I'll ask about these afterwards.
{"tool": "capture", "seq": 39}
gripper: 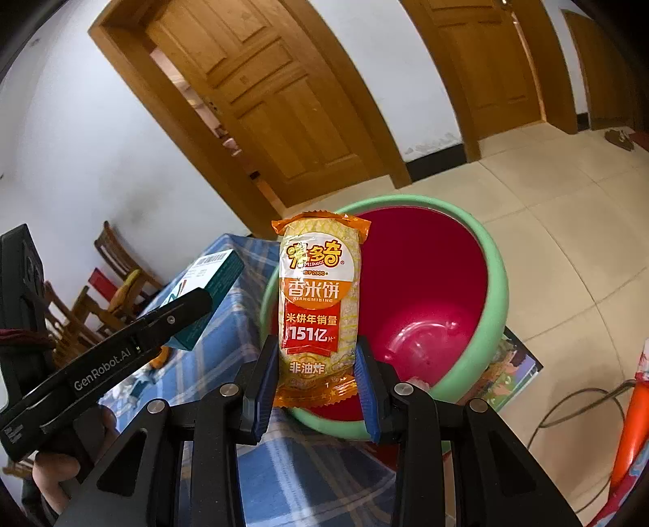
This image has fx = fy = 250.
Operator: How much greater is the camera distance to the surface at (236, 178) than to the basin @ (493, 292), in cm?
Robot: 123.7cm
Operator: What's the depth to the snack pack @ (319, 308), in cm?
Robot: 10.9cm
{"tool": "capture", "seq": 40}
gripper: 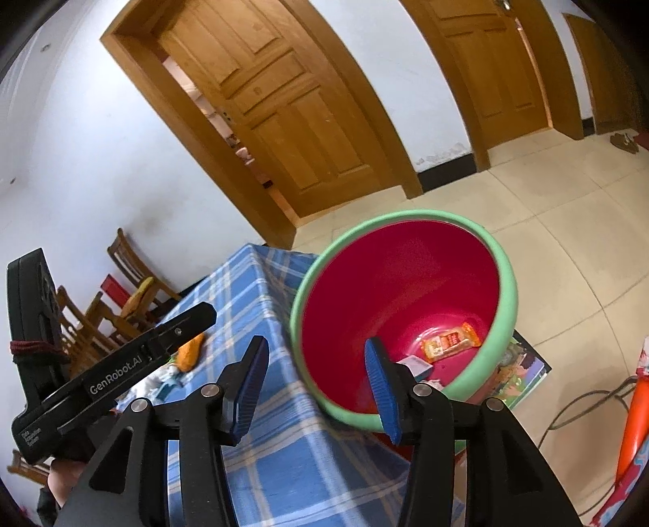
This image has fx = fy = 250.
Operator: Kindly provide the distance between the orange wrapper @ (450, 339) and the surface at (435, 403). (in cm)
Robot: 36.4cm
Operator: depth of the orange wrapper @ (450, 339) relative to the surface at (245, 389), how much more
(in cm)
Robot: 29.4cm
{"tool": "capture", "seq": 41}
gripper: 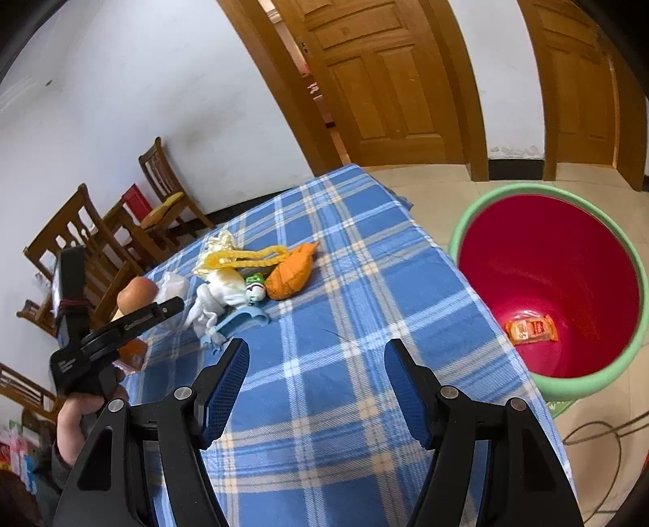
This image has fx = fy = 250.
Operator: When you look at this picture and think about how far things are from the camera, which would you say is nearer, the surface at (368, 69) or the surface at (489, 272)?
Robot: the surface at (489, 272)
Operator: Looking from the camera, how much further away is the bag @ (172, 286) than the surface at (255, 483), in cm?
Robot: 14.2cm
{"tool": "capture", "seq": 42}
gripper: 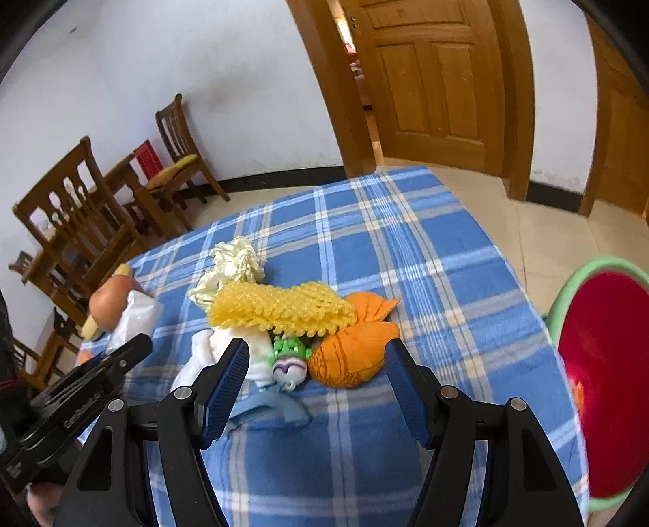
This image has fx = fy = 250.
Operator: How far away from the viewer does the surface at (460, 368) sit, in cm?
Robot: 12.4cm
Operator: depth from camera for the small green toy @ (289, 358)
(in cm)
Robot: 14.1cm
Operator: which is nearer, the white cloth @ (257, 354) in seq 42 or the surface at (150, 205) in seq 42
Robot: the white cloth @ (257, 354) in seq 42
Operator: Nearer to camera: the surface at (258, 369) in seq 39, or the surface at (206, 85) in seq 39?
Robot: the surface at (258, 369) in seq 39
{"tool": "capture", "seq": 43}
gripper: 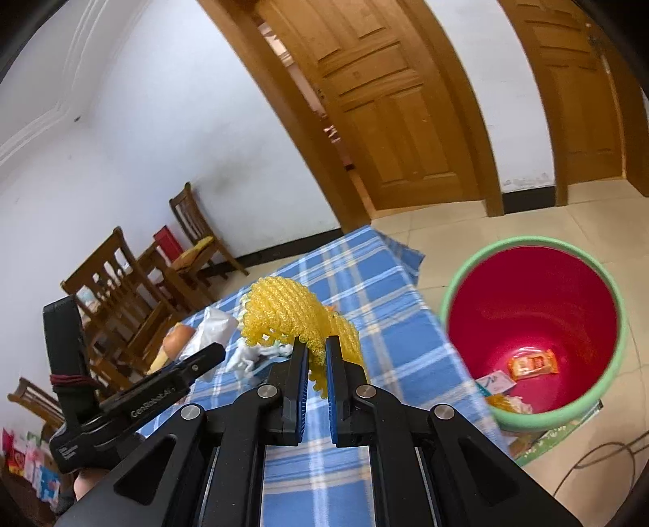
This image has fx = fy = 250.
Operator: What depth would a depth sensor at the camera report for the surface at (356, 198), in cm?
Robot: 158.4cm
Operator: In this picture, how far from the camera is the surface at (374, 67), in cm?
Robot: 100.9cm
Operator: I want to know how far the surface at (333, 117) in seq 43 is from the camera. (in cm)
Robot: 139.7cm
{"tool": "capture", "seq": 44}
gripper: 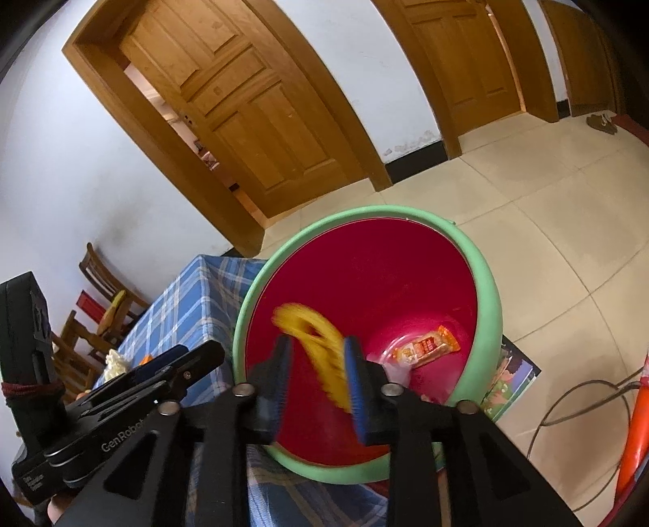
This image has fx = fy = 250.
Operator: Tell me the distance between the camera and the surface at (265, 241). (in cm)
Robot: 158.6cm
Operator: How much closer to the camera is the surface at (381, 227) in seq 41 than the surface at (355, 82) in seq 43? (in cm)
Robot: 88.0cm
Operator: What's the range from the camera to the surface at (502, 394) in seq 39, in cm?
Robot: 27.6cm
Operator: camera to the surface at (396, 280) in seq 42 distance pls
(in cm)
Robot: 18.2cm
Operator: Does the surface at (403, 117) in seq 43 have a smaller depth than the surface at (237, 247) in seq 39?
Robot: no
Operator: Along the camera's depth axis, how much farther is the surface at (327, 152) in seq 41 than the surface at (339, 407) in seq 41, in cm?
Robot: 120.4cm
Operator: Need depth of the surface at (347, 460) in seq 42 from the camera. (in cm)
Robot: 11.0cm
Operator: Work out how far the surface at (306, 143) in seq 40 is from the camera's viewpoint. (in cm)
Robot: 138.2cm
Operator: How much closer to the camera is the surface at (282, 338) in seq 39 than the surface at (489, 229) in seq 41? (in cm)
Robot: 14.4cm
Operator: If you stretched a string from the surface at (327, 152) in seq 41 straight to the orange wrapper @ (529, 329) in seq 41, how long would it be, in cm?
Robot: 137.2cm
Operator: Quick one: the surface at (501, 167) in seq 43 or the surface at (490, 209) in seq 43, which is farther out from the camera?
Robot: the surface at (490, 209) in seq 43
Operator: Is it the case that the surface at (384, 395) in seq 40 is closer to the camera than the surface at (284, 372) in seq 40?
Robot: yes
